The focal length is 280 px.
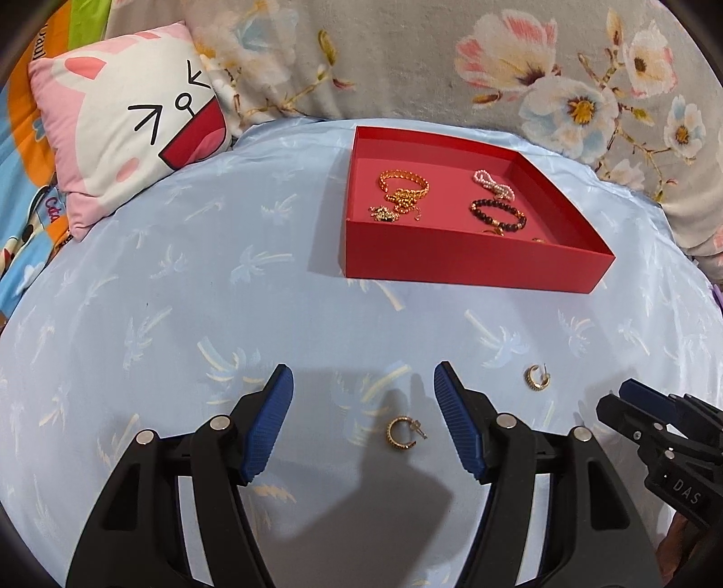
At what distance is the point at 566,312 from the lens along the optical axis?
189 mm

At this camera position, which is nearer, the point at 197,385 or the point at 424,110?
the point at 197,385

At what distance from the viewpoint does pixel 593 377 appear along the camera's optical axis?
146mm

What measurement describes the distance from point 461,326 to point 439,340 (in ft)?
0.068

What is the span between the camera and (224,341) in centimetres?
15.6

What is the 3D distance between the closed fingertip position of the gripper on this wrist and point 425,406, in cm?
4.3

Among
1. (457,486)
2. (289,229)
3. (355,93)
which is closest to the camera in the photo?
(457,486)

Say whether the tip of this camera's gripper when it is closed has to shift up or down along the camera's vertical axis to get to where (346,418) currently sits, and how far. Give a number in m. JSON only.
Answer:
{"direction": "down", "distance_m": 0.029}

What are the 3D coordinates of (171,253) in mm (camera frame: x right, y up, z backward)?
(-173, 36, -208)

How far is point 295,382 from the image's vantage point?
0.468 ft

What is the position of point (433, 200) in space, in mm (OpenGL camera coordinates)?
(79, 103, -288)

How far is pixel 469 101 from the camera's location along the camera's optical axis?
38.5 cm

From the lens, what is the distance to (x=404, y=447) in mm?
120

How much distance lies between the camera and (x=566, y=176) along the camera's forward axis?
0.349 meters

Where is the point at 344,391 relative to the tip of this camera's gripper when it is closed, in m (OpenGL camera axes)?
(-0.009, -0.018, -0.011)

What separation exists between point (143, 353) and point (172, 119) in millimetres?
378

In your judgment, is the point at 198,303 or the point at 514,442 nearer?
the point at 514,442

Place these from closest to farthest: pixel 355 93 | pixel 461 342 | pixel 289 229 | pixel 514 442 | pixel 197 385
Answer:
pixel 514 442
pixel 197 385
pixel 461 342
pixel 289 229
pixel 355 93

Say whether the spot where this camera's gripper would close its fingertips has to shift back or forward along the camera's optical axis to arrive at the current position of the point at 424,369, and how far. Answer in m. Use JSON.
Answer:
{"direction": "forward", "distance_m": 0.023}

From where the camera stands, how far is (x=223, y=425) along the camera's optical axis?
0.069m

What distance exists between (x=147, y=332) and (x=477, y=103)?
56.7 centimetres

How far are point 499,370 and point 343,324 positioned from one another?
0.339ft

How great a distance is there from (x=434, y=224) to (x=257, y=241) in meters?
0.164

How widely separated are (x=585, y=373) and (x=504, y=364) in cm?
7.6

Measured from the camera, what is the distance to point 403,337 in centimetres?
16.8

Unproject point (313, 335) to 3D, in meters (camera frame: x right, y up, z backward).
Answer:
(-0.029, -0.026, -0.165)

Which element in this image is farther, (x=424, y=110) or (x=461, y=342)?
(x=424, y=110)
